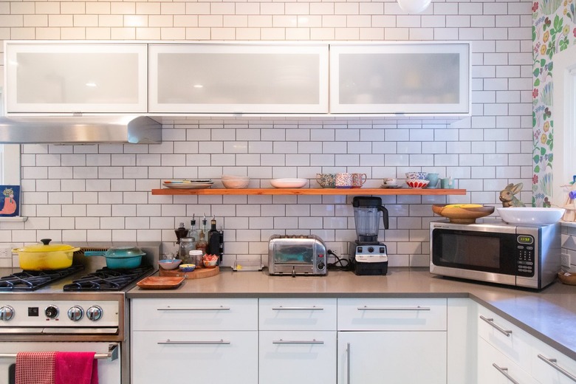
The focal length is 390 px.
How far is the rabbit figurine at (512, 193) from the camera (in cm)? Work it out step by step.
Edges: (501, 203), (523, 203)
Actual size: about 14.2 cm
Size in pixels = 523 - 501 = 22 px
Depth = focal length * actual size / size in pixels = 390 * 14.2 / 22 = 251.7 cm
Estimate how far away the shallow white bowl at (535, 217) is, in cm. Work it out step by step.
Edges: (499, 215), (563, 216)
Actual size: about 35.4 cm
Size in pixels = sqrt((563 - 499)^2 + (216 - 215)^2) = 64 px
Depth = focal length * actual size / size in pixels = 390 * 35.4 / 64 = 215.7 cm
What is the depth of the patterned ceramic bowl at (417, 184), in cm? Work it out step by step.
Edges: (406, 183), (428, 183)
Actual size: about 15.0 cm
Size in pixels = 428 - 406 = 22 px
Depth = focal length * actual size / size in pixels = 390 * 15.0 / 22 = 265.9 cm
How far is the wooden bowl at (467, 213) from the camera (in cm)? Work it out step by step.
Edges: (432, 211), (494, 211)
Actual size: about 37.6 cm
Size in pixels = 494 - 432 = 62 px
Depth = focal length * actual size / size in pixels = 390 * 37.6 / 62 = 236.5 cm
